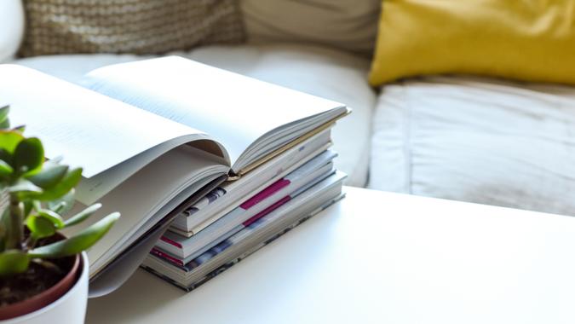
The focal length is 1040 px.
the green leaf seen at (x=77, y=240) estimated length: 6.9 centimetres
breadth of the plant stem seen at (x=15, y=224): 1.0 centimetres
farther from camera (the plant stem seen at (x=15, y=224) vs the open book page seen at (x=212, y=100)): The open book page
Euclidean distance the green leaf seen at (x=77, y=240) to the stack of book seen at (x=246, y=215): 24.1 centimetres
